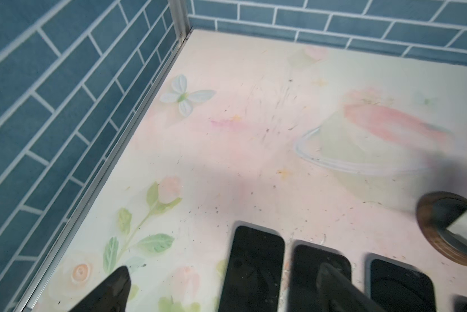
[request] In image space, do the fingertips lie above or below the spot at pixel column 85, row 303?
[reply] above
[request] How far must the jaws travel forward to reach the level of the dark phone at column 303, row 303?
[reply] 0.074 m
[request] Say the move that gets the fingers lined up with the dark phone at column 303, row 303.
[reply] 0.103 m right, then 0.161 m down
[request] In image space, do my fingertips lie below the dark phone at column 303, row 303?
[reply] no
